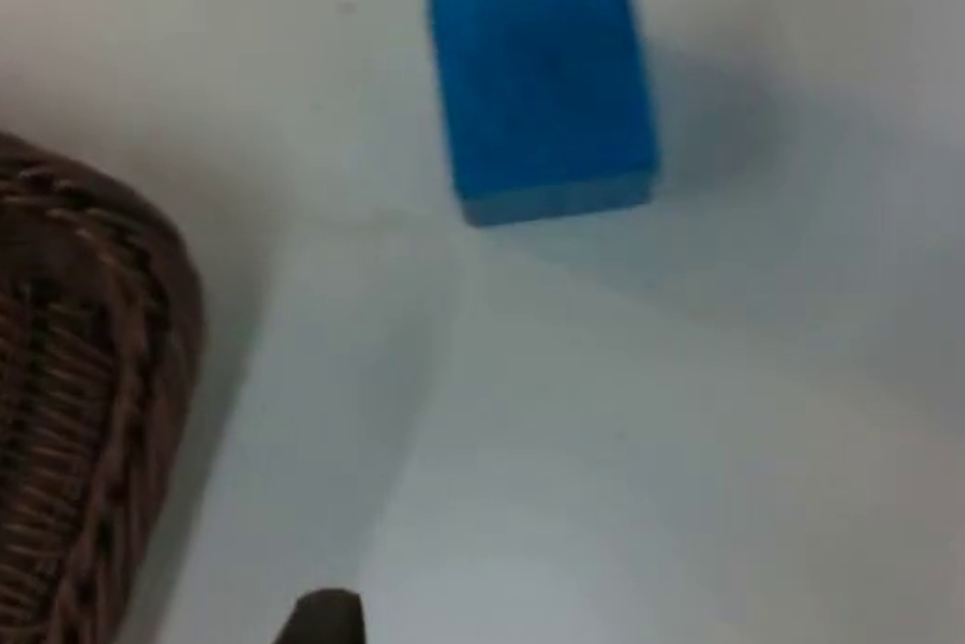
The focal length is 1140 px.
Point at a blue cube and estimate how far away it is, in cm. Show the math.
Pixel: (543, 85)
Edge pixels: (443, 109), (648, 79)
Apparent span = sqrt((648 - 443)^2 + (109 - 79)^2) = 207 px
Real span ≈ 4.8 cm
Depth = focal length * real span / apparent span = 1140 * 4.8 / 207 = 26.4 cm
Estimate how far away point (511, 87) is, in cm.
26.9
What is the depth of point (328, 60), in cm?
32.4
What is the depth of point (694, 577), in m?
0.30
